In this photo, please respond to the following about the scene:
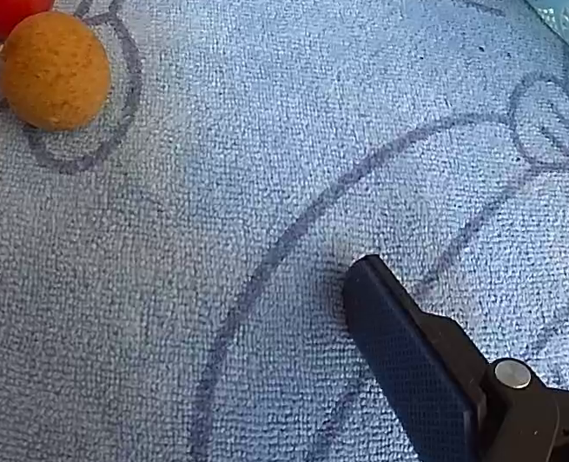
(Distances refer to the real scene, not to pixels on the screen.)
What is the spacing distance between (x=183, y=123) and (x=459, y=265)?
0.08m

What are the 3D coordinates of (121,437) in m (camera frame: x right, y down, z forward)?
(-0.029, 0.043, 0.099)

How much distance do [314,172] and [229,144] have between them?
0.87 inches

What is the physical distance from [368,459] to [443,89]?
105mm

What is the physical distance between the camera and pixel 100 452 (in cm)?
9.6

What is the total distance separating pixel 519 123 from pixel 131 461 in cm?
14.3

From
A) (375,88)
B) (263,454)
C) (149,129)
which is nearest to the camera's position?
(263,454)

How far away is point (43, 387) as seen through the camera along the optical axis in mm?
98

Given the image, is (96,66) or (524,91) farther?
(524,91)

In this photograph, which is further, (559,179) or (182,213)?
(559,179)

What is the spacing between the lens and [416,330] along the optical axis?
9.4cm

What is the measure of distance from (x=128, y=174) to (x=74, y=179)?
1.3 centimetres

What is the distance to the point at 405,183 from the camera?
0.14 meters

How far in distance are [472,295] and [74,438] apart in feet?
0.32

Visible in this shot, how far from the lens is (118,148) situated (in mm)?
121

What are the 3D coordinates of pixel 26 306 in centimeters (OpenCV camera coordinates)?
(-5.3, 1.8, 10.3)

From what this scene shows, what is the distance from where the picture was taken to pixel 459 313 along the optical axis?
0.13 m

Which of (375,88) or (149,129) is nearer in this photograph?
(149,129)

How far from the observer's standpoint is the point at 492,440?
0.230 feet

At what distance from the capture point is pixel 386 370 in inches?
4.07

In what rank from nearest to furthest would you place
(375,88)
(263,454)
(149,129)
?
(263,454), (149,129), (375,88)

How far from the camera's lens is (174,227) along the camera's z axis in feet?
0.39

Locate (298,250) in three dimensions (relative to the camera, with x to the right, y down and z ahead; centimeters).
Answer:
(0.3, 0.5, 12.4)
